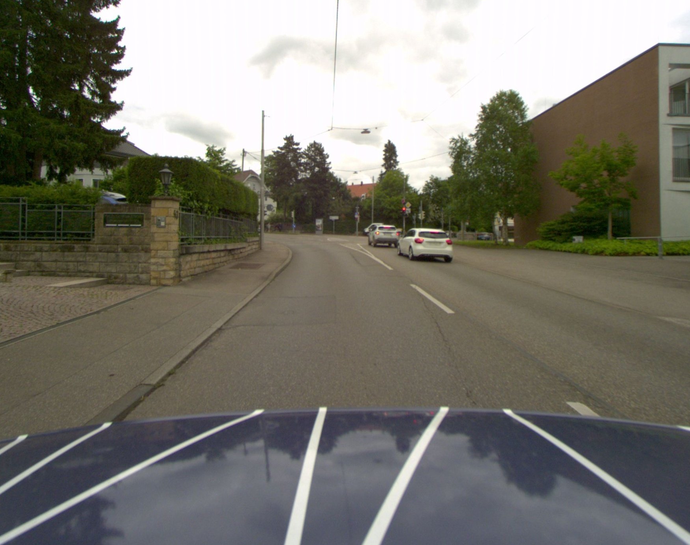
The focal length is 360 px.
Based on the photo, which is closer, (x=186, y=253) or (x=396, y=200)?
(x=186, y=253)

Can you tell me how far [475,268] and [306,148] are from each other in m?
54.9

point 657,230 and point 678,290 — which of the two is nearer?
point 678,290

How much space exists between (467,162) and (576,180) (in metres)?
8.35

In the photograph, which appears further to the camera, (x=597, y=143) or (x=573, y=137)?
(x=573, y=137)

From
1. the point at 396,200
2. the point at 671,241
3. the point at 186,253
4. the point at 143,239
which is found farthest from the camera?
the point at 396,200

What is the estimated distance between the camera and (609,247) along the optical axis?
1741 centimetres

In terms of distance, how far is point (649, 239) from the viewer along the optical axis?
61.0ft

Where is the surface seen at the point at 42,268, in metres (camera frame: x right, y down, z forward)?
(-7.24, -0.09, 8.20)

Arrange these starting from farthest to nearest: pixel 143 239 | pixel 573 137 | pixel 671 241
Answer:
pixel 573 137, pixel 671 241, pixel 143 239

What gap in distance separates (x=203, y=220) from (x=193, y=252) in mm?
1508

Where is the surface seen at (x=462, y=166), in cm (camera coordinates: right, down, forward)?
(879, -799, 2678)

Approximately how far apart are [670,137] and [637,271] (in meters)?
9.67

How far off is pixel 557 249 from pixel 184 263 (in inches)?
789

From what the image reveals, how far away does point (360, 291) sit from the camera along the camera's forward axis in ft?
29.6

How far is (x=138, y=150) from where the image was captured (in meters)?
44.3

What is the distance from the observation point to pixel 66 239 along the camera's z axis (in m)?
8.42

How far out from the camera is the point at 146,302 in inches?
286

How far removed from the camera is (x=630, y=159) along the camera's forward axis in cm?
1767

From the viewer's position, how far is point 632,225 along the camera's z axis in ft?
63.9

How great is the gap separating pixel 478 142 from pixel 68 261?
82.2 ft

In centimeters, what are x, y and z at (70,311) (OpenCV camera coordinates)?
(-489, 69, 623)

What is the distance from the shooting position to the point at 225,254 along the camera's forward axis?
488 inches
